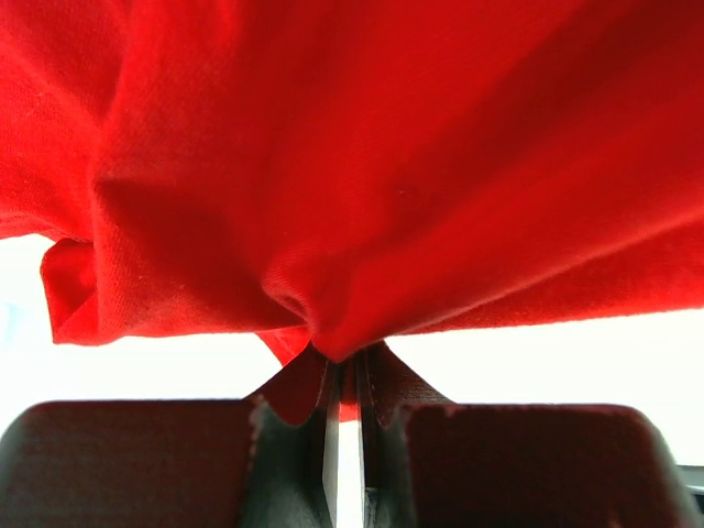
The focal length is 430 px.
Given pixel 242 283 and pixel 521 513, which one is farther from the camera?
pixel 242 283

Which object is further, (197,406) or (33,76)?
(33,76)

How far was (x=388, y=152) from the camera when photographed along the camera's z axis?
8.4 centimetres

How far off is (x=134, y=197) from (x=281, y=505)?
0.07 meters

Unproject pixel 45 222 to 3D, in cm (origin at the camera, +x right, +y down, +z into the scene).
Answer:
(-8.9, -1.2, 12.3)

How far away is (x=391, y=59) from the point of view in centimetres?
7.3

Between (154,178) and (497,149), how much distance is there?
0.07 m

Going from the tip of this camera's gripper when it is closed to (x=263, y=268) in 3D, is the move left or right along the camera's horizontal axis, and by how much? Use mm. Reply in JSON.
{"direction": "left", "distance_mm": 21}

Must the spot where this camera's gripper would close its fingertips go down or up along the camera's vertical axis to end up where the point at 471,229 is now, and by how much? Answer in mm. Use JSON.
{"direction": "up", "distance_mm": 24}

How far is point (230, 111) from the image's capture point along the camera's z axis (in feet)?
0.27

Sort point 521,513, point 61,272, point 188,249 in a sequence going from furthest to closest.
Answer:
point 61,272, point 188,249, point 521,513

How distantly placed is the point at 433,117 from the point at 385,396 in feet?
0.17

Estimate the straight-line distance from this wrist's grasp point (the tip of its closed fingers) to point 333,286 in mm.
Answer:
49

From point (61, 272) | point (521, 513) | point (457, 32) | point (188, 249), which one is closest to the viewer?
point (521, 513)

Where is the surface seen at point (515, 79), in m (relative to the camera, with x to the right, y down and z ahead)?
(0.028, -0.031, 0.070)

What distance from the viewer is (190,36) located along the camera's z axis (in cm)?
7.1

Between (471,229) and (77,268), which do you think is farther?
(77,268)

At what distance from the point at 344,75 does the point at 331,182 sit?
0.073 ft

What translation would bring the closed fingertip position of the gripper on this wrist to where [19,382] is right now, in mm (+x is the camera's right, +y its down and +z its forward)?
(-273, 82, 198)

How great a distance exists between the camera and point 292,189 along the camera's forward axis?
0.315ft

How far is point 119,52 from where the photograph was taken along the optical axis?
0.08 m

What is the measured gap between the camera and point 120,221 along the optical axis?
0.09 m

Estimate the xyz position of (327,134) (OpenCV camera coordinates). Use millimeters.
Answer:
(-4, -26, 86)

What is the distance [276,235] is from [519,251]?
5.6cm

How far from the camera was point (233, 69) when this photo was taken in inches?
3.00

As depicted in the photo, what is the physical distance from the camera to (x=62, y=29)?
7.9 cm
